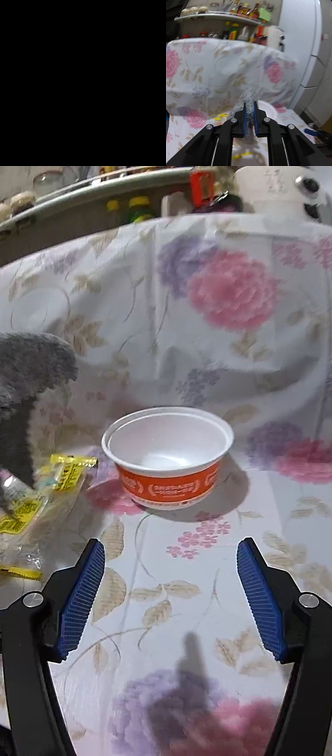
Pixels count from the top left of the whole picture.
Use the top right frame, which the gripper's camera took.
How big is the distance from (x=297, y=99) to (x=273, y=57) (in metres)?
0.438

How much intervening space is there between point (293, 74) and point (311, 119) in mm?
965

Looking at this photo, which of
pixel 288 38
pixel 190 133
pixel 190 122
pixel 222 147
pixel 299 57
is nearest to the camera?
pixel 222 147

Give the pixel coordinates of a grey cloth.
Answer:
(248,94)

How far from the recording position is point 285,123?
368mm

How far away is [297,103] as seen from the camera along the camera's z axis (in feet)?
1.963

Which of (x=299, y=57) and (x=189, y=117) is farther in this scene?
(x=299, y=57)

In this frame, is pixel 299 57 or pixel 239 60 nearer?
pixel 239 60

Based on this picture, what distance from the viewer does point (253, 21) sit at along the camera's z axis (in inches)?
20.57

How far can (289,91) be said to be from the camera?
0.470 metres

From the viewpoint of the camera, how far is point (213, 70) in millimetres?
254

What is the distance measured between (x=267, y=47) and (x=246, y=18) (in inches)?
15.82

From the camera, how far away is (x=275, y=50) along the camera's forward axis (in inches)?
15.32

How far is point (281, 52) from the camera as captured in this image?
0.406 m

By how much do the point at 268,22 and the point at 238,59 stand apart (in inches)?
28.54

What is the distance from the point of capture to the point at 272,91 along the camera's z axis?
0.412m

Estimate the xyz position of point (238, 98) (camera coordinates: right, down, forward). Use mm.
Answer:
(-48, 66, 343)

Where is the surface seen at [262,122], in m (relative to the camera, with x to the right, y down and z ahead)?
(0.013, 0.039, 0.069)
